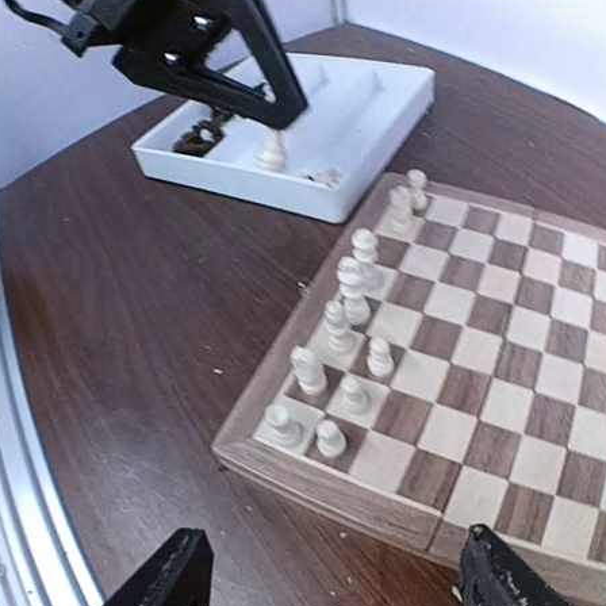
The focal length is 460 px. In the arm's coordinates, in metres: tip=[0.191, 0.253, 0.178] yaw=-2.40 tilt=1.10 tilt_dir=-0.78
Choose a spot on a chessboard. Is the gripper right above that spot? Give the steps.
Chessboard: pixel (526, 413)
Going straight down, the gripper lands at: (364, 594)
Error right in the image ≈ 0.106 m
Error up in the image ≈ 0.096 m
Image right, in the arm's axes = (cos(yaw), sin(yaw)) = (cos(-2.40), sin(-2.40)) = (-0.737, -0.675)
Image up, in the arm's axes = (-sin(yaw), cos(yaw)) = (0.675, -0.737)
Move = error right * image right + error up * image up = 0.106 * (-0.737, -0.675) + 0.096 * (0.675, -0.737) = (-0.013, -0.142) m
New position = tip + move = (0.191, 0.253) + (-0.013, -0.142) = (0.178, 0.111) m
Distance to move = sqrt((-0.013)^2 + (-0.142)^2) = 0.143 m
Lined up (within 0.02 m)? 0.143 >= 0.02, so no
